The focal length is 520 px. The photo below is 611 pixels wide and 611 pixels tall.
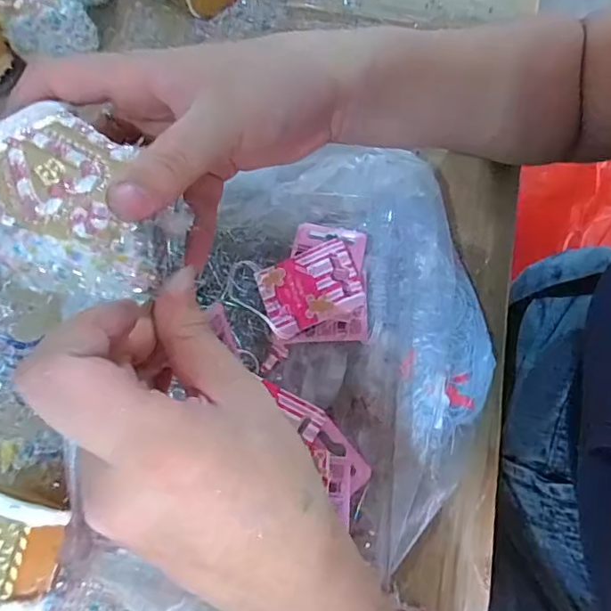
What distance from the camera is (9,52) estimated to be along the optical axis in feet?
1.27

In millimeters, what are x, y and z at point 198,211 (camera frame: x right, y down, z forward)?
(-52, -47, 257)

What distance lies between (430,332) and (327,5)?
282 mm

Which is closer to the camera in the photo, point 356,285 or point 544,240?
point 356,285

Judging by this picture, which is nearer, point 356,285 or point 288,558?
point 288,558

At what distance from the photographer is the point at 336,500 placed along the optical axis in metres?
0.30

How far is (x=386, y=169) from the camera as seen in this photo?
33.2cm

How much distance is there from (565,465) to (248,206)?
0.29 m

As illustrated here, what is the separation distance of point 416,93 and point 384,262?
4.34 inches

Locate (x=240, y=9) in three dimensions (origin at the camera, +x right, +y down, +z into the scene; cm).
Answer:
(-5.3, -24.2, 41.3)

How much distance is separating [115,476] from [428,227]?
234mm

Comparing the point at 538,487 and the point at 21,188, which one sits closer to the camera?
the point at 21,188

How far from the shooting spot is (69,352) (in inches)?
6.12

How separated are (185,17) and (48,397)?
0.37 metres

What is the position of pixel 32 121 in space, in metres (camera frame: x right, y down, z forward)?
(-0.109, -0.075, 0.212)

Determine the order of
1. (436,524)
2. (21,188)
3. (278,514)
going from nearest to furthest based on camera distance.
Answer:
(278,514), (21,188), (436,524)

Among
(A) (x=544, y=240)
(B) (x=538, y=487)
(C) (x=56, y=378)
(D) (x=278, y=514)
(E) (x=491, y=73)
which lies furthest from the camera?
(A) (x=544, y=240)

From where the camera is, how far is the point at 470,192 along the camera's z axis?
370 millimetres

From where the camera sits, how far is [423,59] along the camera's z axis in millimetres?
257

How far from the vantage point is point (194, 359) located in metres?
0.20

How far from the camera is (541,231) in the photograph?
3.135ft

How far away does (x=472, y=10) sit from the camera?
0.40 metres

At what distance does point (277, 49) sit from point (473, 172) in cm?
20.1
